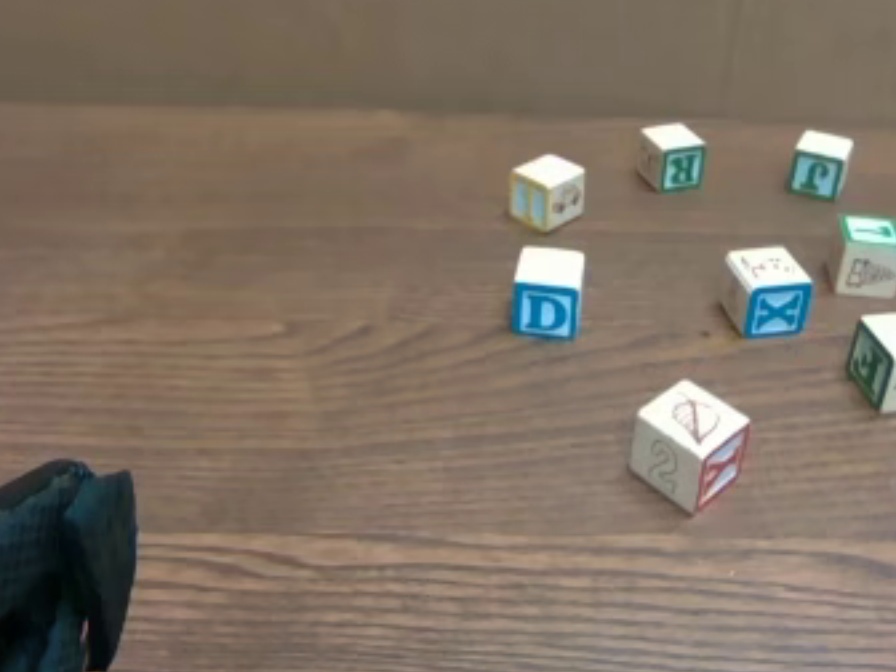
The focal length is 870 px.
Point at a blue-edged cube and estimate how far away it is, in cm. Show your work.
Position in the image: (548, 268)
Edges: (544, 337), (551, 249)
Size in the image = sqrt((551 - 544)**2 + (337 - 249)**2) = 88 px
Real size ~ 4.0 cm
Depth = focal length * real size / size in the image = 870 * 4.0 / 88 = 39.5 cm
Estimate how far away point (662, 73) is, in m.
0.627
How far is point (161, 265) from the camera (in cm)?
44.7
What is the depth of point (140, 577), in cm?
28.4
